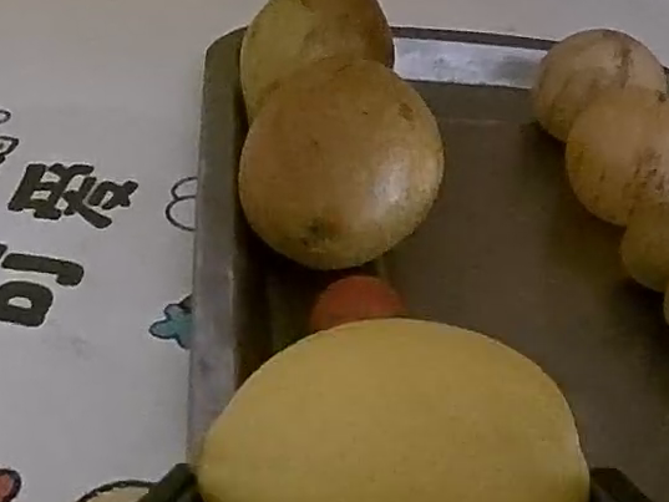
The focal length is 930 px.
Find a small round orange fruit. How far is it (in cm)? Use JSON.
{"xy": [370, 288], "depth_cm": 22.5}
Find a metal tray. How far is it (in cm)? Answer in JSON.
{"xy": [508, 259], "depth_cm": 27.9}
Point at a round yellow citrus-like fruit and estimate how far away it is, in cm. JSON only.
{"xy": [398, 473], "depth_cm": 12.5}
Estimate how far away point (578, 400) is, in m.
0.232
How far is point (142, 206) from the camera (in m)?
0.272
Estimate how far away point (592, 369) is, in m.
0.243
